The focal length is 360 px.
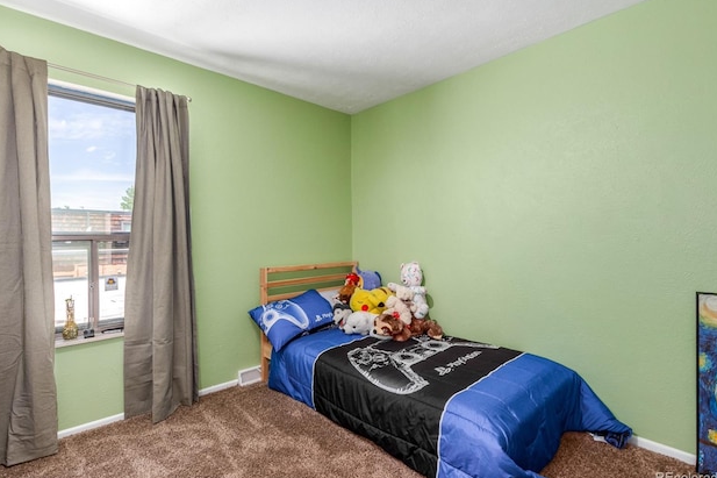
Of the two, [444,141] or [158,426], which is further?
[444,141]

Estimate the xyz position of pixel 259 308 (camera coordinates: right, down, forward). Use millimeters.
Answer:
(-794, 559, 2872)

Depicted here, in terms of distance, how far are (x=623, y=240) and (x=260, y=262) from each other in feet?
8.37

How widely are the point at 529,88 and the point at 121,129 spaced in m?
2.76

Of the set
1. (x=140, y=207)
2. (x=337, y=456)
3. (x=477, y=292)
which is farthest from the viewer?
(x=477, y=292)

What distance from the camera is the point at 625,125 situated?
6.66ft

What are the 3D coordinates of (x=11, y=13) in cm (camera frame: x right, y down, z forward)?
(-191, -124, 197)

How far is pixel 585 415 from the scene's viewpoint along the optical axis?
6.94 feet

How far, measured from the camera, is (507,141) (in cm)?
253

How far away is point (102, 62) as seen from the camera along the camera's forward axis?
2262 millimetres

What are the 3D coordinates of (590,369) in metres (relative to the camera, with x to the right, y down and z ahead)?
(1.42, 0.79, 2.18)

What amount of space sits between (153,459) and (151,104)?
2.12 meters

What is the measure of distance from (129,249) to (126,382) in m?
0.86

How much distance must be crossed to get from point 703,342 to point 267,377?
282 centimetres

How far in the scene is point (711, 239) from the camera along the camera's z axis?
1.79 m

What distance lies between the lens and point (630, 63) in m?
2.00

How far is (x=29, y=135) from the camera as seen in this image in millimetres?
1907

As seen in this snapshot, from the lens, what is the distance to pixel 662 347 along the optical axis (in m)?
1.94

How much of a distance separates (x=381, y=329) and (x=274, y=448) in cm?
105

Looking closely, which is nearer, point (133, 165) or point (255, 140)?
point (133, 165)

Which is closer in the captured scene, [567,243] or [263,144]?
[567,243]

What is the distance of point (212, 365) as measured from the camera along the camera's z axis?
2.75m

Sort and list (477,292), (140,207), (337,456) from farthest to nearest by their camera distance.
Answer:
1. (477,292)
2. (140,207)
3. (337,456)
